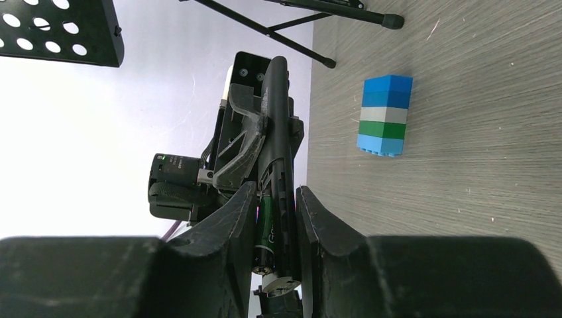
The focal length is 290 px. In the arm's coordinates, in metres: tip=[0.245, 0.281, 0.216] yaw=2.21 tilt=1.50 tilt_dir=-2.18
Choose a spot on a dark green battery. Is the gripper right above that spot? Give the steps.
Dark green battery: at (264, 246)
Spot straight below the gripper: (276, 192)
Offset right in the picture ≈ 0.011 m (measured in the arm's xy plane; from this camera angle, the point appears left of the landing spot)
Offset up in the picture ≈ -0.028 m
Picture right, in the arm's axes = (cos(yaw), sin(yaw)) = (cos(2.21), sin(2.21)) = (-0.597, 0.803)
Picture up, in the arm's axes = (-sin(yaw), cos(yaw)) = (-0.803, -0.597)
Move = offset right · picture right + offset up · picture up = 0.011 · (-0.597, 0.803) + (-0.028) · (-0.803, -0.597) = (0.016, 0.026) m
New position = tip + move = (0.245, 0.281) + (0.016, 0.026) = (0.261, 0.307) m
Length of the move = √(0.016² + 0.026²) = 0.031 m
Lined up (within 0.02 m)? 0.031 ≥ 0.02, so no
